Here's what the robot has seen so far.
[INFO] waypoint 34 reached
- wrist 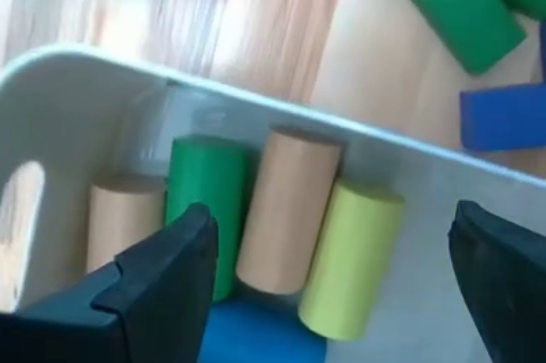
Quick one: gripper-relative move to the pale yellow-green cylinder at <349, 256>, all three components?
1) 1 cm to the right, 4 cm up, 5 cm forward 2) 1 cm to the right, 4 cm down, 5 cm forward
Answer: 2
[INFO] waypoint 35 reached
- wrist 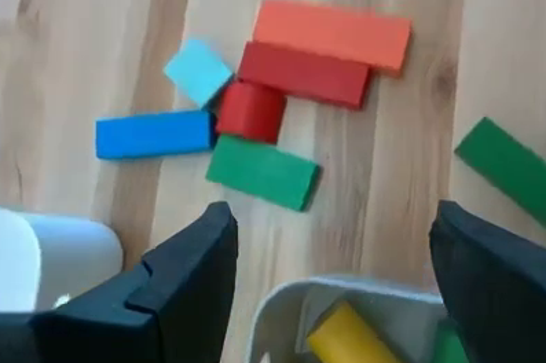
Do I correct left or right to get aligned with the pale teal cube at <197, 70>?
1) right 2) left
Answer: 2
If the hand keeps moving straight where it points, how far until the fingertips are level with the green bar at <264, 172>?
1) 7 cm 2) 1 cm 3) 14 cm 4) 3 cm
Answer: 3
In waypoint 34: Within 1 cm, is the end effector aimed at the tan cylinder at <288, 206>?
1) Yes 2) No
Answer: 2
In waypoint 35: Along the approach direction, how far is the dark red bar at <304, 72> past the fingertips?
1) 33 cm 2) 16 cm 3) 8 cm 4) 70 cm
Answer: 2
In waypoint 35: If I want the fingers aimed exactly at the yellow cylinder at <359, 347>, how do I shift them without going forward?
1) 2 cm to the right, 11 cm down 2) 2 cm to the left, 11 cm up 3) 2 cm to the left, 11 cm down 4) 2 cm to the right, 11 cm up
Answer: 1
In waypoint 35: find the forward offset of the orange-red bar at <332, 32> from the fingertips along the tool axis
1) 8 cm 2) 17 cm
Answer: 2
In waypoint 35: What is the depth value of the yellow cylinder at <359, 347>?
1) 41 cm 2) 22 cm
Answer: 2
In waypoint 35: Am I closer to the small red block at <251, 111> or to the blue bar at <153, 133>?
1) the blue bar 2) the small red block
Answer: 2
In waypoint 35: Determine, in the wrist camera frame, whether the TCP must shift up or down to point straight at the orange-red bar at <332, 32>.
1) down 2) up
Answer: 2
